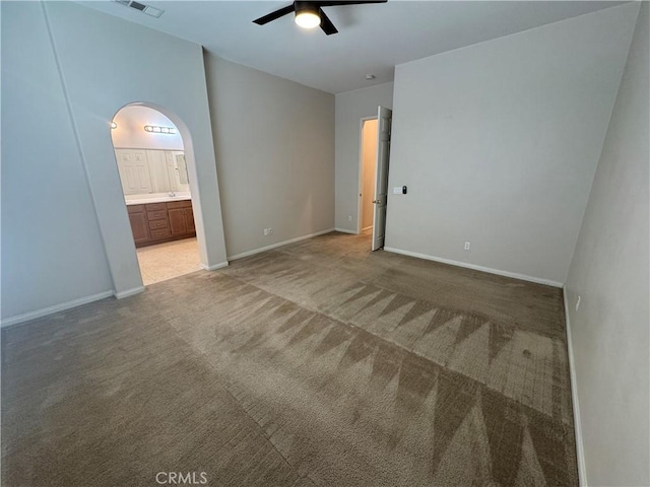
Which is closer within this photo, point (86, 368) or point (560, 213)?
point (86, 368)

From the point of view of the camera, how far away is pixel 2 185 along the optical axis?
228cm

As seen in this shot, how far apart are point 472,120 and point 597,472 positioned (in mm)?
3511

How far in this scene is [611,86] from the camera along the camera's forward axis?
2.56 m

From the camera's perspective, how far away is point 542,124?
116 inches

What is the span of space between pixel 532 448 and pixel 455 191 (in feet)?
9.95

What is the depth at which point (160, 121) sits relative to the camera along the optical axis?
5102 mm

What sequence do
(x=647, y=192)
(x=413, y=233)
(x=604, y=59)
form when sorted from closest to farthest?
(x=647, y=192)
(x=604, y=59)
(x=413, y=233)

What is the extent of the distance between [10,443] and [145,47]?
11.5 feet

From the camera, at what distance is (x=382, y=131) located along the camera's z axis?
4074 mm

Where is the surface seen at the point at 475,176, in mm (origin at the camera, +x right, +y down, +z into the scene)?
(2023, -906, 3480)

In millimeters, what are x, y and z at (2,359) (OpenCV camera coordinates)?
(-2546, 918, 2049)

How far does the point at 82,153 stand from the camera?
259cm

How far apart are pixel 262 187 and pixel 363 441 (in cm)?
382

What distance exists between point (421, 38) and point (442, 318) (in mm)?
3115

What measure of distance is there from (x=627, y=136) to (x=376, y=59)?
9.32ft

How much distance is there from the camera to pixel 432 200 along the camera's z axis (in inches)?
154

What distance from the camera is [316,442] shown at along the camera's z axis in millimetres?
1430

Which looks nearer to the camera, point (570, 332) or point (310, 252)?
point (570, 332)

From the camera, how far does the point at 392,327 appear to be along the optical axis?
2.42 metres

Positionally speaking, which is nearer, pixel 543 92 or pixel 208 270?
pixel 543 92

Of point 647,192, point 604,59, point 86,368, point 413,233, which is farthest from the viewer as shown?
point 413,233

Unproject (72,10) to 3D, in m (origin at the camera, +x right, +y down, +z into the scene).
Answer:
(-2.28, -2.11, 2.35)
